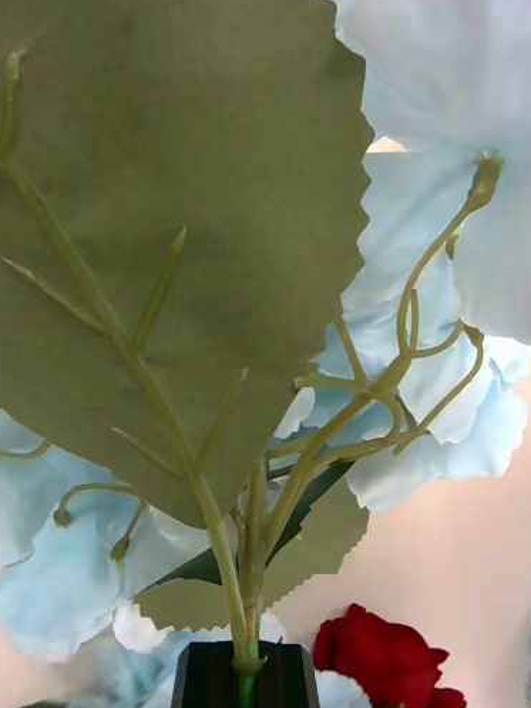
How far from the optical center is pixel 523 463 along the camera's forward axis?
444mm

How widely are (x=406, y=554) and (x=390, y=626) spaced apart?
53mm

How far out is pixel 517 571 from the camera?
1.406ft

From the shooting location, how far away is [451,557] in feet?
1.31

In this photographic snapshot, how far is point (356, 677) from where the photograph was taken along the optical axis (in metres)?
0.30

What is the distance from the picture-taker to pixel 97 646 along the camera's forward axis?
0.933 feet

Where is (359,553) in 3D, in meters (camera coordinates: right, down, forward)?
(0.062, 0.133, 0.366)

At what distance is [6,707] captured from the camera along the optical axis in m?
0.26

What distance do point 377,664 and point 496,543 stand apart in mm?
167

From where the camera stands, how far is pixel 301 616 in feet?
1.12

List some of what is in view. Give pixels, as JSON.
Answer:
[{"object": "pale bloom", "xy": [481, 252]}]

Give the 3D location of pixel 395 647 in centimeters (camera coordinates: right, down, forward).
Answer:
(7.4, 16.7, 31.1)

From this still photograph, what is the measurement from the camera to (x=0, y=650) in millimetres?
267
